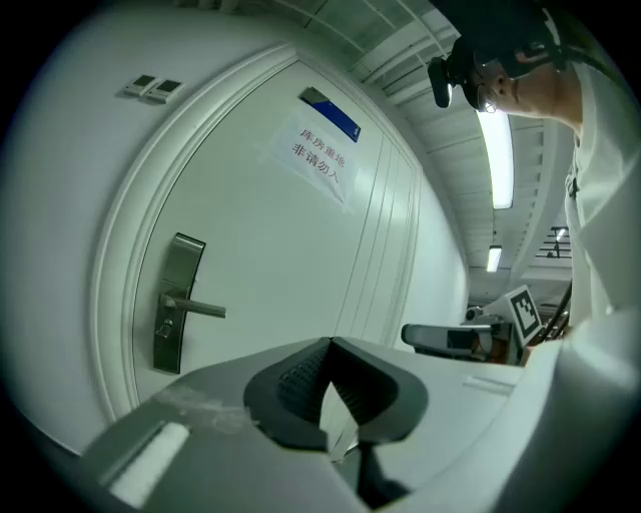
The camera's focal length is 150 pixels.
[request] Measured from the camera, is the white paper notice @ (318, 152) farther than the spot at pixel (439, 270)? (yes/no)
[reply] No
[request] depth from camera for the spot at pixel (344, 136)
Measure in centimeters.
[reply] 51.8
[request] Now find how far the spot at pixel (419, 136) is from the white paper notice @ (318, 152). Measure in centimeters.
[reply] 117.0
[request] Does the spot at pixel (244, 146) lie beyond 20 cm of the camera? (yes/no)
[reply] Yes
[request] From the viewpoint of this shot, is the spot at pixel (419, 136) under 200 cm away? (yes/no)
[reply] Yes
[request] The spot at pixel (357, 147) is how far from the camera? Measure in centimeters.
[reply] 56.2
